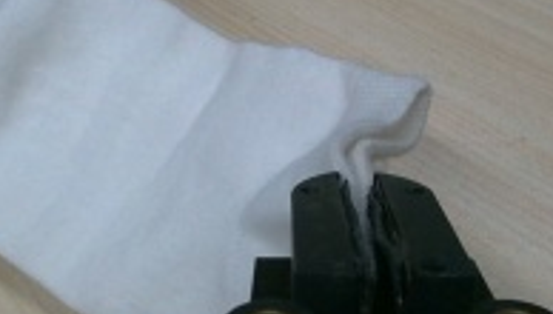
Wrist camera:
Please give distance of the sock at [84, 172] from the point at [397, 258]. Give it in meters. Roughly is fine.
roughly 0.09 meters
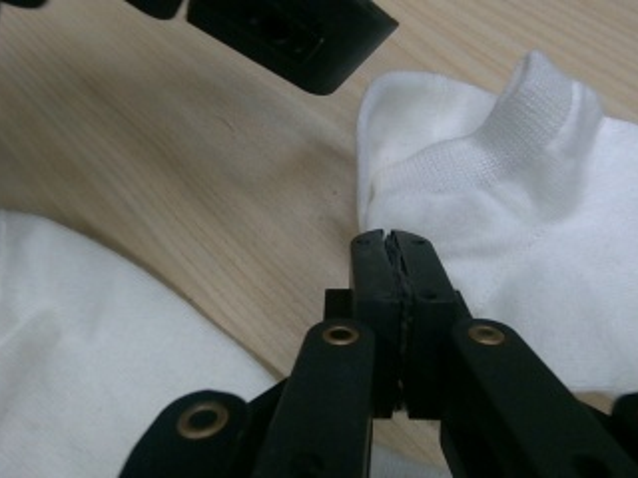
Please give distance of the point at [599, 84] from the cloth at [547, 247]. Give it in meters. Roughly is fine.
roughly 0.10 meters
